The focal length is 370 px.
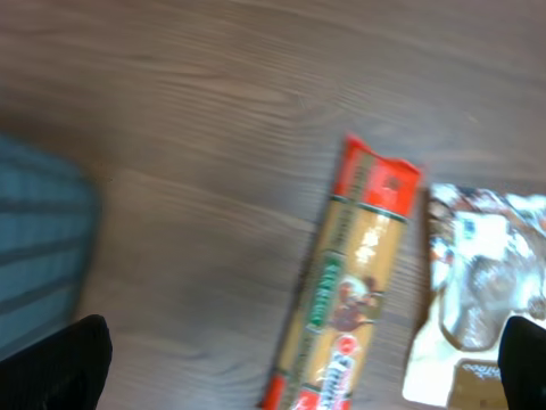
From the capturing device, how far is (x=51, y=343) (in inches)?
2.95

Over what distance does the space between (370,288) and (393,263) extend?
3.6 cm

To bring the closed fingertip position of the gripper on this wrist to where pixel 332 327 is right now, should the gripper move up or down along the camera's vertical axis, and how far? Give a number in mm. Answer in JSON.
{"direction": "down", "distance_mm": 83}

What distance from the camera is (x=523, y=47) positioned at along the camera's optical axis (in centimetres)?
37.8

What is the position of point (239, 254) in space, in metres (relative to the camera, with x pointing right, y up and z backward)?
(-0.035, -0.053, -0.396)

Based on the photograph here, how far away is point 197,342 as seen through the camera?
39.7 centimetres

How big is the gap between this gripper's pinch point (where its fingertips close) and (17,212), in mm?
232

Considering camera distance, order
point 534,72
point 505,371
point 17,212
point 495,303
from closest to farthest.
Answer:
point 505,371, point 17,212, point 495,303, point 534,72

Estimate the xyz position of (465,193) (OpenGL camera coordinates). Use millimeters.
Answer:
(194, 12, -357)

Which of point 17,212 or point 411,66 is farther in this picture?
point 411,66

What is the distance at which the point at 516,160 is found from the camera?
37.6 centimetres

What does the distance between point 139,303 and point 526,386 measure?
385 mm

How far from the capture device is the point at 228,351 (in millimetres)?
394

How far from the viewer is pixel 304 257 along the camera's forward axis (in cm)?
39.0

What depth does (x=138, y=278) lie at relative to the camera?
0.403 m

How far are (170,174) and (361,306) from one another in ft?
0.786

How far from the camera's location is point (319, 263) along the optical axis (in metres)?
0.365

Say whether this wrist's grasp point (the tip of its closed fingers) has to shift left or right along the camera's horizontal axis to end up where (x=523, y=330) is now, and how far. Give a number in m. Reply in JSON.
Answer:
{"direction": "right", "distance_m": 0.052}

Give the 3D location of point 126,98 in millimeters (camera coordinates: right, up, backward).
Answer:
(-156, 114, -409)

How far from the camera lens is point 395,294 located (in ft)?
1.255

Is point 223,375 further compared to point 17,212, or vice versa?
point 223,375

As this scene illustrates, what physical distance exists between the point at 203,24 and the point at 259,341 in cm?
34.4

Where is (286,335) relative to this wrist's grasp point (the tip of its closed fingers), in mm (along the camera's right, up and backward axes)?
(9, -104, -295)

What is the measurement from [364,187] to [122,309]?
0.932ft

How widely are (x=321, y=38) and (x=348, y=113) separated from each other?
3.41 inches

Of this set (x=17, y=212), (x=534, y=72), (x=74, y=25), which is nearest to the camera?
(x=17, y=212)

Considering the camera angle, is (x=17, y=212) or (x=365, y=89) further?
(x=365, y=89)
